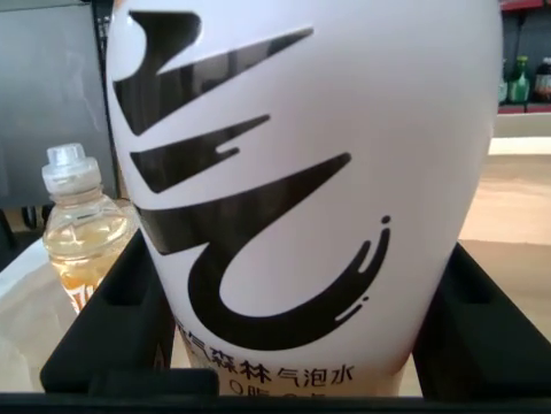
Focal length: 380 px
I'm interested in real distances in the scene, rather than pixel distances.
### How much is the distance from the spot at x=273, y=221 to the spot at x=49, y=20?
57.8 centimetres

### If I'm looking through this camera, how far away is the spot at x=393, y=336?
7.8 centimetres

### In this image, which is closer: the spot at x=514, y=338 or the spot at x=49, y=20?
The spot at x=514, y=338

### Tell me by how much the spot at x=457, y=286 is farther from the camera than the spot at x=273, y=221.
3.1 centimetres

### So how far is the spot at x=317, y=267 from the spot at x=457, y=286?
4.5 centimetres

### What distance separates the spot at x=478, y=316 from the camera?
7.8 centimetres

